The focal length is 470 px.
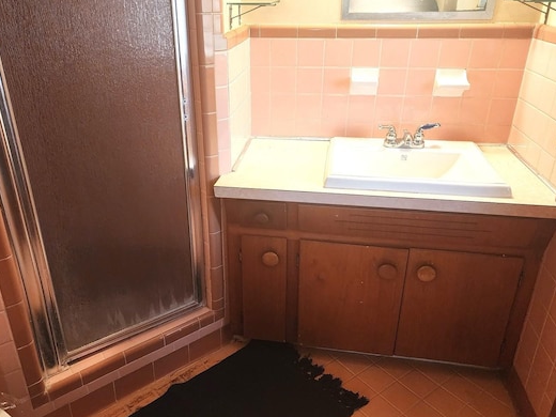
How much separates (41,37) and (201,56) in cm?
45

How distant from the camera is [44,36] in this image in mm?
1191

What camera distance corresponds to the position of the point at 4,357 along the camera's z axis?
1.37 m

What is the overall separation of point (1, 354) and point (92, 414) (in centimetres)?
46

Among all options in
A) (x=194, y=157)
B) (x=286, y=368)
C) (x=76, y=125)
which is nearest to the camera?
(x=76, y=125)

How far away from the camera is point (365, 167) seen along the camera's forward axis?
1803 mm

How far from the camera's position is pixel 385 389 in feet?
5.90

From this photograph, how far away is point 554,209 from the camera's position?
57.3 inches

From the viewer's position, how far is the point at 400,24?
177 centimetres

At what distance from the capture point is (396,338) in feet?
5.88

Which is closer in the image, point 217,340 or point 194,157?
point 194,157

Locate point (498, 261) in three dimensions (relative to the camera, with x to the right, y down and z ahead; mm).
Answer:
(725, 174, 1588)

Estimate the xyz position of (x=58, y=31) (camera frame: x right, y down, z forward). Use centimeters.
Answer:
(-57, -46, 121)

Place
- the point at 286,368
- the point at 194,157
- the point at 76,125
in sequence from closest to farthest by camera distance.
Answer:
the point at 76,125
the point at 194,157
the point at 286,368

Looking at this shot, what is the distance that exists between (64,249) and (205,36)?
781mm

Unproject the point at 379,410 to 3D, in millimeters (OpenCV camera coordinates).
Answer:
(361, 721, 1720)

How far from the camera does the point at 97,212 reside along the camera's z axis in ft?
4.79

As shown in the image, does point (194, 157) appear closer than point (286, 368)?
Yes

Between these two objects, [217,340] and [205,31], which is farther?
[217,340]

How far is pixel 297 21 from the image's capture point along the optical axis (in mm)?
1819

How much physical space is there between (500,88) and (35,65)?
5.26 ft

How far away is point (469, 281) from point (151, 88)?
1.22 metres

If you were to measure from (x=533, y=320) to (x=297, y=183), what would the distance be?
91cm
